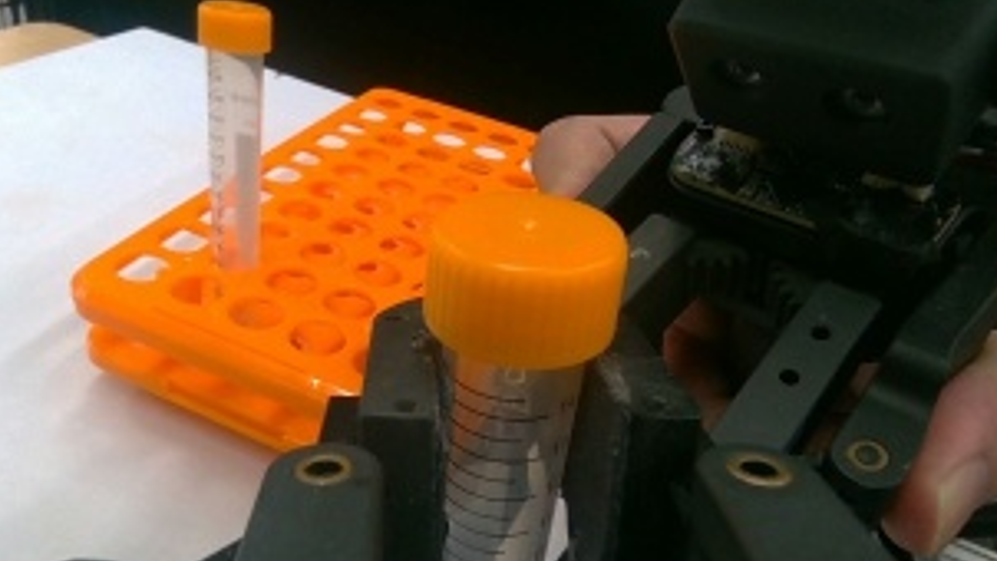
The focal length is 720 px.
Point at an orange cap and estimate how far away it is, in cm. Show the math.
Location: (523, 278)
Edges: (428, 268), (622, 292)
Size in the image = √((622 - 428)² + (292 - 268)²) = 195 px
True size ≈ 2.2 cm
Depth = focal length · true size / size in the image = 720 · 2.2 / 195 = 8.1 cm
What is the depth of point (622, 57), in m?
0.945
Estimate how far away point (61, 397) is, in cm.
25.3
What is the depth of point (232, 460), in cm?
24.5
